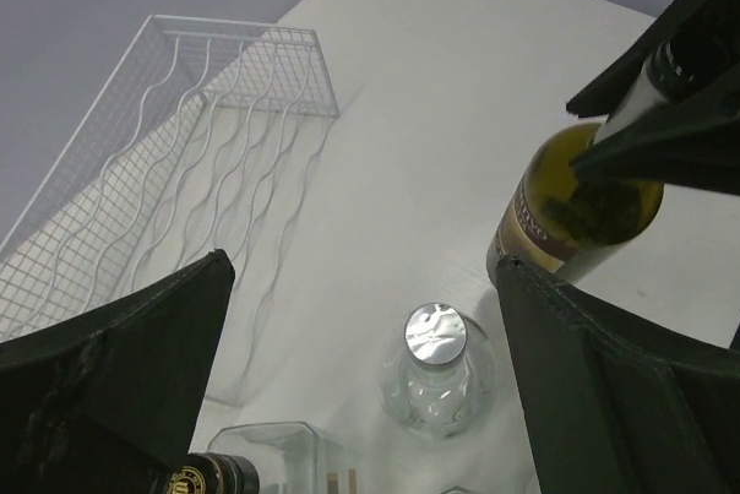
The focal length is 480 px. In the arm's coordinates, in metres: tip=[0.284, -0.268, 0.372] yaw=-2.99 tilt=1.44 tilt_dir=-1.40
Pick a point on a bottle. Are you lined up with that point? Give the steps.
Bottle: at (562, 222)
Spot straight below the gripper: (405, 393)
Error right in the picture ≈ 0.095 m
Error up in the picture ≈ 0.071 m
Picture right, in the arm's axes = (cos(yaw), sin(yaw)) = (cos(-2.99), sin(-2.99)) = (-0.989, -0.151)
Picture up, in the arm's axes = (-sin(yaw), cos(yaw)) = (0.151, -0.989)
Move = error right × picture right + error up × picture up = 0.095 × (-0.989, -0.151) + 0.071 × (0.151, -0.989) = (-0.083, -0.085) m
Target = tip + move = (0.284, -0.268) + (-0.083, -0.085) = (0.201, -0.353) m
Distance to move = √((-0.083)² + (-0.085)²) = 0.119 m
Lined up (within 0.02 m)? 0.119 ≥ 0.02, so no
